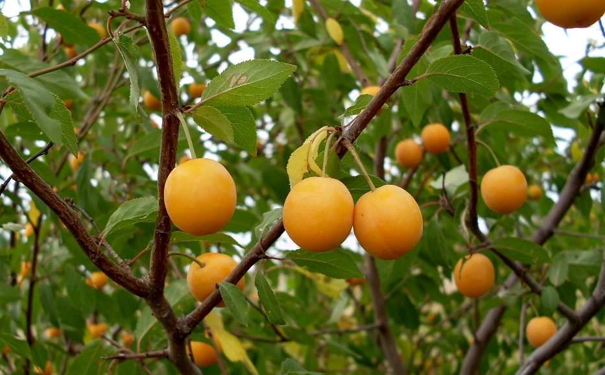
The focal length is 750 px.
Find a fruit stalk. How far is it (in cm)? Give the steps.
Pixel: (359, 163)
Edges: (345, 139), (374, 190)
Span in pixels = √((374 - 345)² + (190 - 139)²) = 59 px
Real span ≈ 2.1 cm
Distance from the camera = focal length × real span / span in pixels = 750 × 2.1 / 59 = 26.7 cm
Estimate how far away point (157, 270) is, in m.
0.298
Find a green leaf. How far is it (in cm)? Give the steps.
Pixel: (246, 82)
Edges: (201, 98), (296, 67)
Span in pixels = √((296 - 201)² + (98 - 67)²) = 100 px
Real span ≈ 3.6 cm
Distance from the camera = focal length × real span / span in pixels = 750 × 3.6 / 100 = 27.0 cm
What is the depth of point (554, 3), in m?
0.285
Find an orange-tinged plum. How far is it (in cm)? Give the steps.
Pixel: (200, 196)
Edges: (195, 159), (204, 235)
Span in pixels = √((204 - 195)² + (235 - 159)²) = 77 px
Real span ≈ 2.7 cm
Distance from the camera = focal length × real span / span in pixels = 750 × 2.7 / 77 = 26.3 cm
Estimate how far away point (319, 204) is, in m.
0.259
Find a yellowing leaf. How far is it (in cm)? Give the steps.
Pixel: (305, 158)
Edges: (290, 184), (323, 128)
Span in pixels = √((323 - 290)² + (184 - 128)²) = 65 px
Real span ≈ 2.4 cm
Distance from the camera = focal length × real span / span in pixels = 750 × 2.4 / 65 = 27.7 cm
